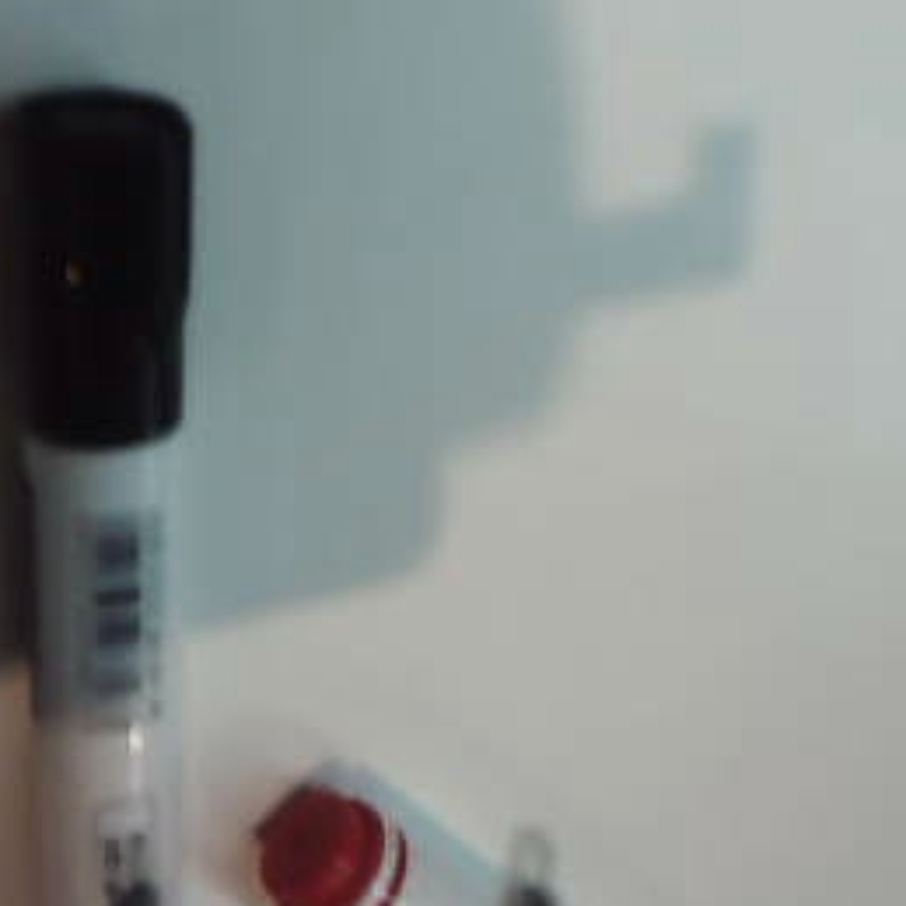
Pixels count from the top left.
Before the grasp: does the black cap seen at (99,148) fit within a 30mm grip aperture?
yes

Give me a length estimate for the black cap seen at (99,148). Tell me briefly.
Roughly 32mm at its longest.

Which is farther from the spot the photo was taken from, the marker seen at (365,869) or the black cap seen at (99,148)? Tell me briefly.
The marker is further away.

